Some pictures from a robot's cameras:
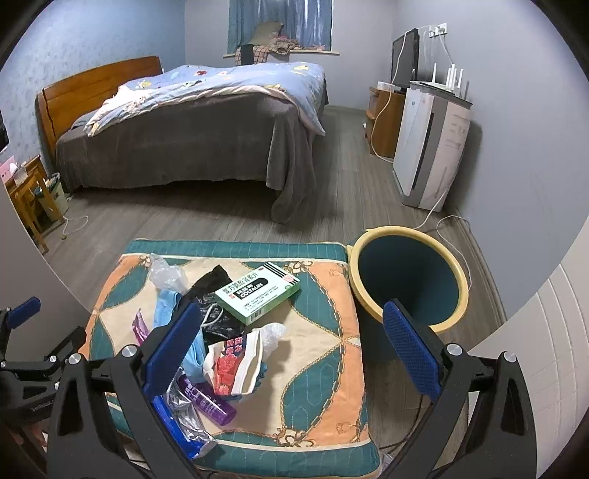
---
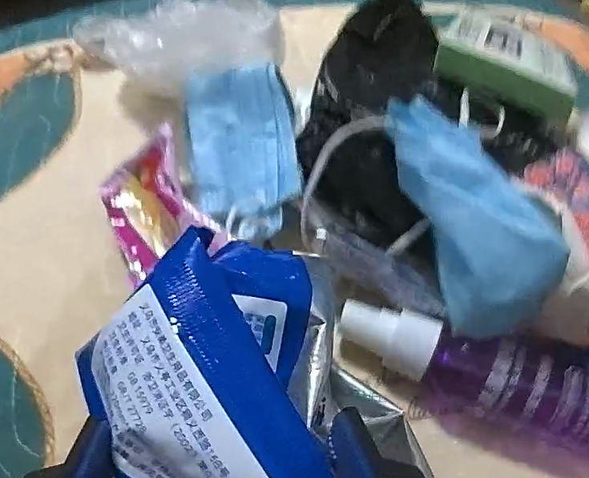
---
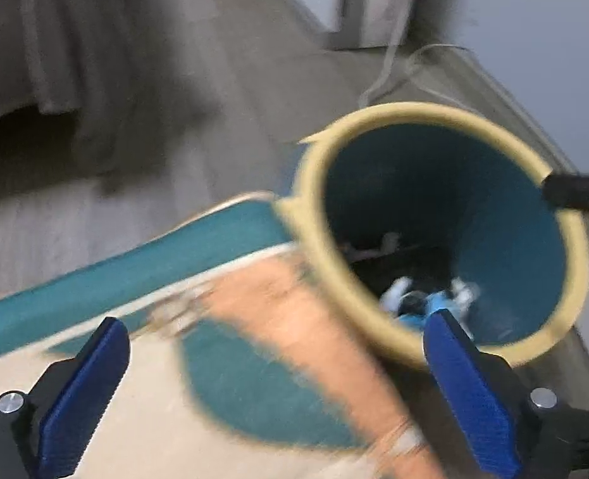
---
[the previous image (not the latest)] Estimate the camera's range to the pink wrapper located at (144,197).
19.9 cm
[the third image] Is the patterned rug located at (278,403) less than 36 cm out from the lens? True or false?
True
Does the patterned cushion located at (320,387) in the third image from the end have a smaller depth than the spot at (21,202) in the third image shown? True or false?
True
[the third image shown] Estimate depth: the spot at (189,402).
22.4 cm
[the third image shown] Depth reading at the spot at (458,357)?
9.5 cm
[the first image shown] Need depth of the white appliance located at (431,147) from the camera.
80.7 cm
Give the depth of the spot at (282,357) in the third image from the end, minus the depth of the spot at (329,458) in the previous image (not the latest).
19.9 cm
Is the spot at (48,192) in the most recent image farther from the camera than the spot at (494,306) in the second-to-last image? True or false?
True
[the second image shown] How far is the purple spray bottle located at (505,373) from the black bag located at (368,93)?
12.5 cm
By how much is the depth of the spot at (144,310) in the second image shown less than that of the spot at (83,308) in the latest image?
12.9 cm
